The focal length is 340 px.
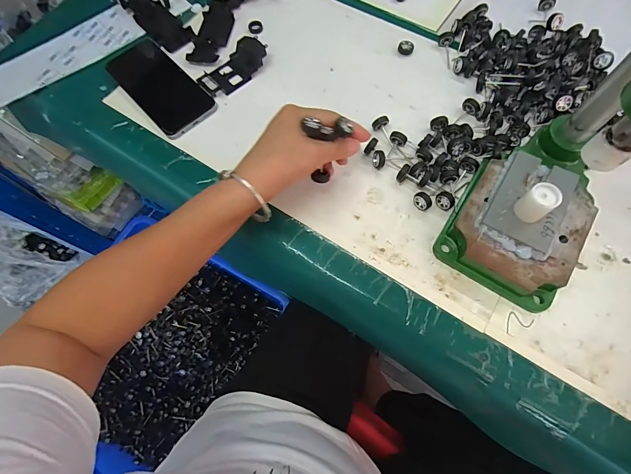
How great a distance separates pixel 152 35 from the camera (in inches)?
18.47

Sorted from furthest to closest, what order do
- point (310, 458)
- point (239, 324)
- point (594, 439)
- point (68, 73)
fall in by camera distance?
point (239, 324) → point (68, 73) → point (310, 458) → point (594, 439)

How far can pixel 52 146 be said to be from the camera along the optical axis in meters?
0.677

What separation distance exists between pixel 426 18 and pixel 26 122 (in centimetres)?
61.1

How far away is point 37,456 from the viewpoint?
0.611ft

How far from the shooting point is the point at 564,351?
313 mm

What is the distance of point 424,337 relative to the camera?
12.76 inches

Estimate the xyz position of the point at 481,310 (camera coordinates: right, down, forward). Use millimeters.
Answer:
(161, 72, 329)

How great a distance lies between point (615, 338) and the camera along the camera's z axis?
1.026 ft

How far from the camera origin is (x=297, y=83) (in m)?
0.436

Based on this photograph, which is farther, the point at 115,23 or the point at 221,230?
the point at 115,23

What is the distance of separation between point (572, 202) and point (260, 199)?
30.2cm

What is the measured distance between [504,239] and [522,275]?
0.036m

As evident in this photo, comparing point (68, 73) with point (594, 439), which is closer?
point (594, 439)

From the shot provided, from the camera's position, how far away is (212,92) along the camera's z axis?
0.430m

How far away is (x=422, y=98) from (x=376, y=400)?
0.631 m

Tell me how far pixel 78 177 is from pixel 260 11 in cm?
51.0

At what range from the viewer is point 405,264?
1.143 feet

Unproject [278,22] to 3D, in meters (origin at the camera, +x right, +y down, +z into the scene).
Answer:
(-0.053, -0.303, 0.479)

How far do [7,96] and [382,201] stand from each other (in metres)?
0.497

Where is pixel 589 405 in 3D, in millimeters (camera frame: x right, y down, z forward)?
(241, 148, 297)

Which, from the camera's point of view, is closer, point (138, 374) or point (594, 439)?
point (594, 439)

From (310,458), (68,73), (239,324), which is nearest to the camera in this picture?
(310,458)
